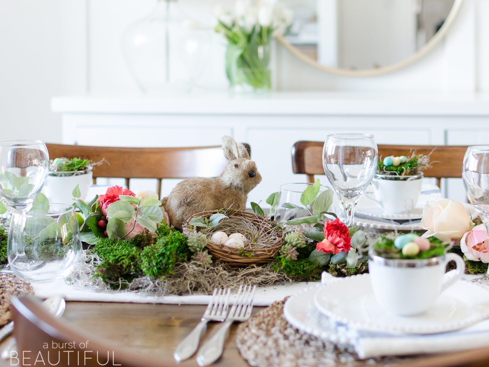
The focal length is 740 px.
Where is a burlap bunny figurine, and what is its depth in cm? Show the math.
Position in the image: (214, 187)
Edges: (169, 216), (254, 163)
Span in the image = sqrt((254 - 169)**2 + (216 - 163)**2) = 100 px
True span ~ 16.6 cm
Distance from the camera = focal length * true span / span in the image = 740 * 16.6 / 100 = 122.8 cm
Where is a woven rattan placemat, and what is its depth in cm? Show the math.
Position in the image: (294, 348)
Edges: (237, 333), (402, 360)
Span in the image = sqrt((402 - 237)**2 + (360 - 333)**2) = 167 px
True span ~ 17.9 cm
Distance from the camera = focal length * true span / span in the image = 740 * 17.9 / 167 = 79.3 cm
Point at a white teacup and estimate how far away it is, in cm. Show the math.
Position in the image: (411, 281)
Edges: (373, 289), (464, 272)
Span in the image = sqrt((464 - 373)**2 + (289 - 272)**2) = 93 px
True span ~ 10.0 cm
Distance from the camera = focal length * true span / span in the image = 740 * 10.0 / 93 = 79.6 cm
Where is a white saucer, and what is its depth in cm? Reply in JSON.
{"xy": [374, 317], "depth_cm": 81.4}
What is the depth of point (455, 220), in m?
1.101
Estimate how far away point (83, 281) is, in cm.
100.7
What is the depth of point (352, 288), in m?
0.887
